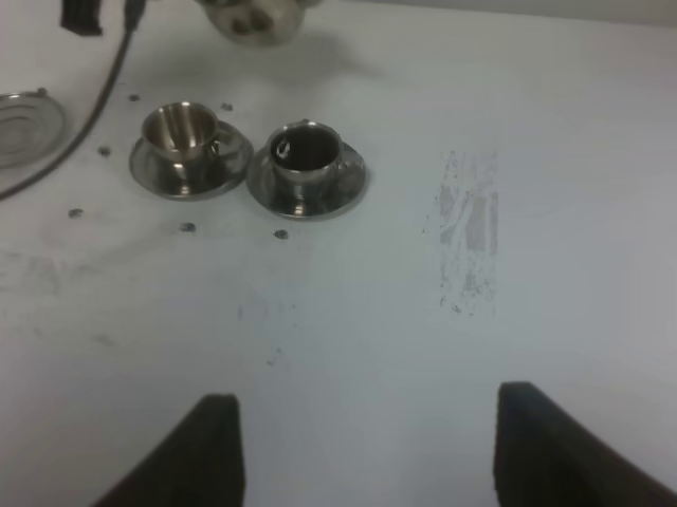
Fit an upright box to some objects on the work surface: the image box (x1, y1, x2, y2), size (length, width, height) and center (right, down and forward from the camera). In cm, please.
- metal saucer: [130, 121, 253, 201], [9.4, 6.8, 1.5], [-11.3, -7.0, 50.9] cm

